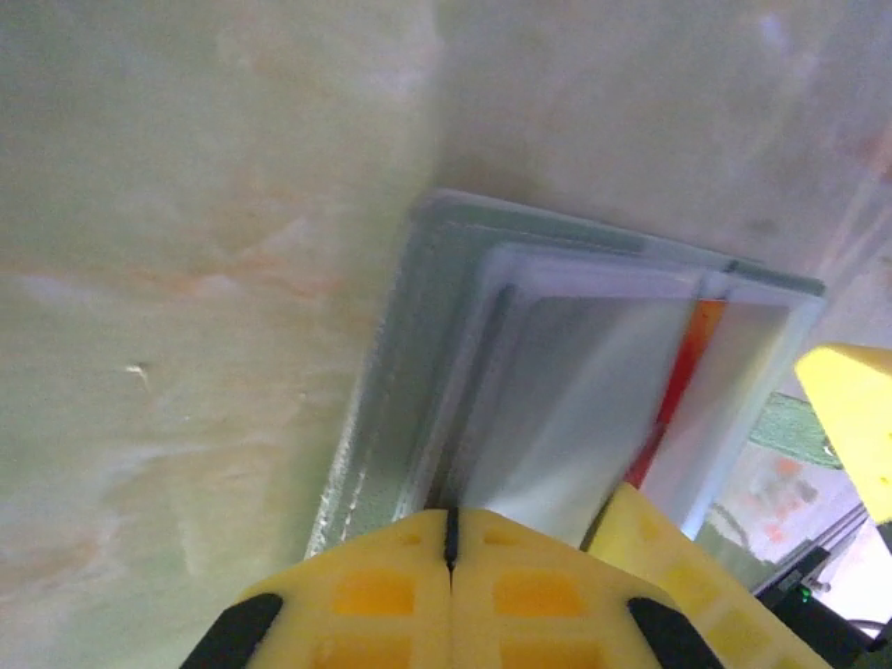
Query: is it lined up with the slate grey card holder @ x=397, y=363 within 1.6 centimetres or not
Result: No
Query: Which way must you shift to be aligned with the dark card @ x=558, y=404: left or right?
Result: right
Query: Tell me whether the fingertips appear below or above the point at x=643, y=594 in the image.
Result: Above
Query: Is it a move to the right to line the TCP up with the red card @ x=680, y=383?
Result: Yes
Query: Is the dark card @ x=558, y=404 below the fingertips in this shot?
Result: No
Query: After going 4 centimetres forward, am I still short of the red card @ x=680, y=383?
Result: Yes
